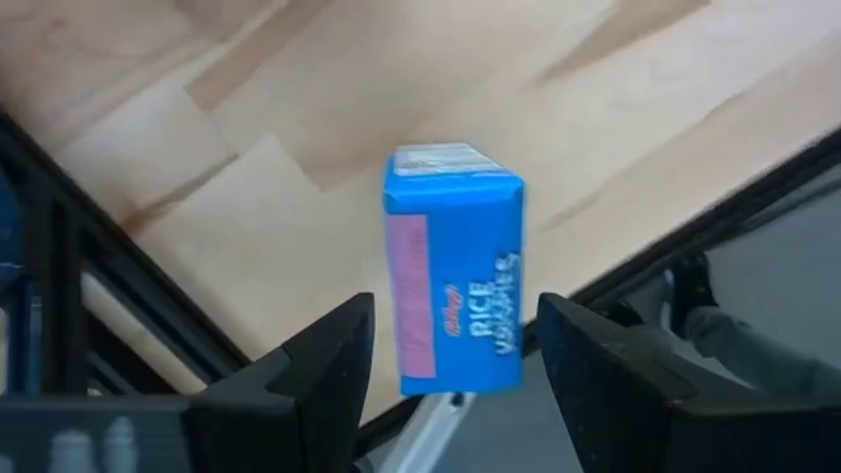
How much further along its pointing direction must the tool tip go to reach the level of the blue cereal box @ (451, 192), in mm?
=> 21mm
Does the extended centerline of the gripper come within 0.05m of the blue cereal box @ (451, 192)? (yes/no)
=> Yes
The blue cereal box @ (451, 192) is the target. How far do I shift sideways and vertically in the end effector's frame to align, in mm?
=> 2mm left and 27mm up
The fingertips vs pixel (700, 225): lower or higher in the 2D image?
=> Lower
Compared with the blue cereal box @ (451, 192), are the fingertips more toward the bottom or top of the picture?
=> Bottom
